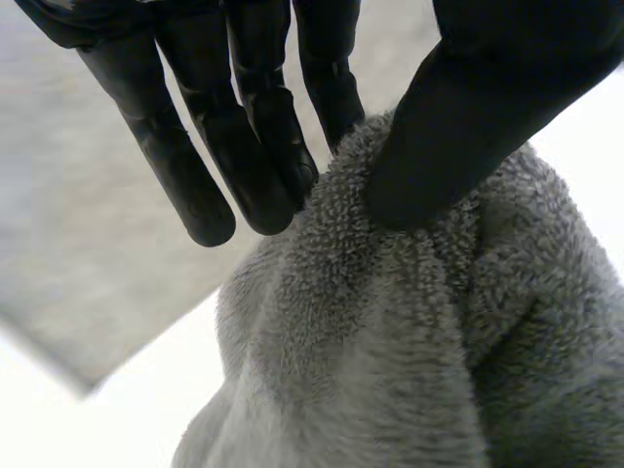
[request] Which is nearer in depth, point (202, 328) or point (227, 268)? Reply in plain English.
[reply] It's point (202, 328).
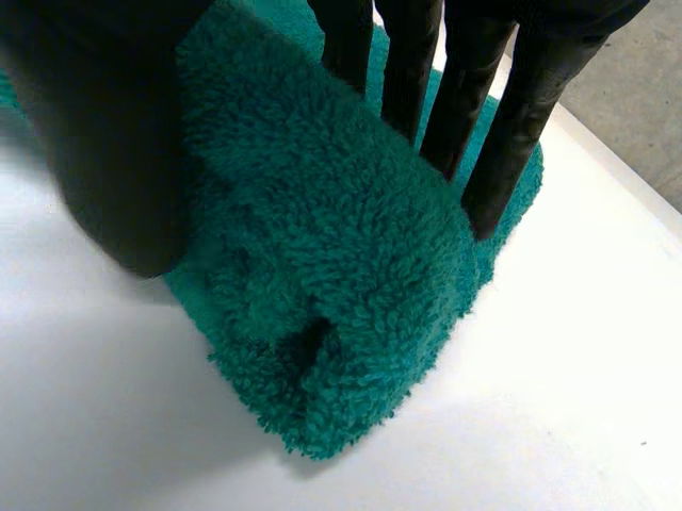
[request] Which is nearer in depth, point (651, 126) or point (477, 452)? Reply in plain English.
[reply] It's point (477, 452).
